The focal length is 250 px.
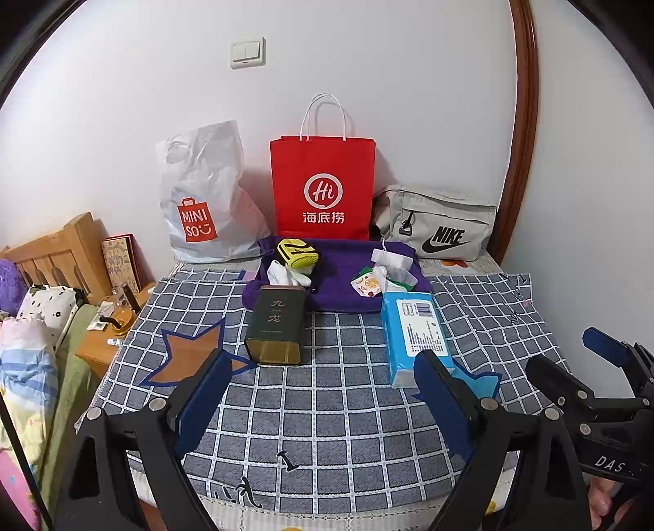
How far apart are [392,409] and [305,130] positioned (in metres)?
0.625

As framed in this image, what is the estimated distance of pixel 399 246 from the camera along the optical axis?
585 millimetres

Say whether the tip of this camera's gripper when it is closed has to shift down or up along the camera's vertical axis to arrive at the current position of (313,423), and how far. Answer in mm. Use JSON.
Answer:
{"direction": "down", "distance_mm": 149}

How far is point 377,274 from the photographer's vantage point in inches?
19.21

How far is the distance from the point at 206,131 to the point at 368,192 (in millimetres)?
371

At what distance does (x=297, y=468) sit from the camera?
24.2 centimetres

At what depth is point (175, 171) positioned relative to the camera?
406 mm

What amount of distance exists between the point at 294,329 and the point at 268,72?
59.9 centimetres

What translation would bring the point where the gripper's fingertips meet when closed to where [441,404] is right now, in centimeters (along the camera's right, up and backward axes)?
(4.6, -1.2, 4.9)

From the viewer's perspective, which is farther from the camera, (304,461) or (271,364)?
(271,364)

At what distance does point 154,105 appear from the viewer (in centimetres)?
44.6

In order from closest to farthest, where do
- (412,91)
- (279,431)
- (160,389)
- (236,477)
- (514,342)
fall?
(236,477) → (279,431) → (160,389) → (514,342) → (412,91)

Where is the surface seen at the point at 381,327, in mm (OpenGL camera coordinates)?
(102, -77, -431)

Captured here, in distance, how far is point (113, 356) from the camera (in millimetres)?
507

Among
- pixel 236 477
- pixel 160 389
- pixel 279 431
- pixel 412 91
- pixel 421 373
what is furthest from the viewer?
pixel 412 91

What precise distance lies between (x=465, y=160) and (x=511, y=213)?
0.246 m

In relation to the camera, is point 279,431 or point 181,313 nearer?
point 279,431

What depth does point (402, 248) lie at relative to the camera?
0.579 metres

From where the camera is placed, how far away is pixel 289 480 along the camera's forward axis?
228 mm

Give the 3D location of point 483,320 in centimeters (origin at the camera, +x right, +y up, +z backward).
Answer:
(33.0, -7.4, -43.6)

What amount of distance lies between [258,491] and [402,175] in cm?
74.2

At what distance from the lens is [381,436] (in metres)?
0.276

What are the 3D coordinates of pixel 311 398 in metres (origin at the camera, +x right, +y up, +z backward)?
(-0.016, -0.159, -0.324)

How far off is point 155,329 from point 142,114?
2.013ft

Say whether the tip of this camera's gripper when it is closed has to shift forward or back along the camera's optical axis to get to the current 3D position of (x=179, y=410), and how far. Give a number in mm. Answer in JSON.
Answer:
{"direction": "back", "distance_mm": 65}

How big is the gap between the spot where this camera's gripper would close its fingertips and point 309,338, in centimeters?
28.7

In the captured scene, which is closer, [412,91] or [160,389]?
[160,389]
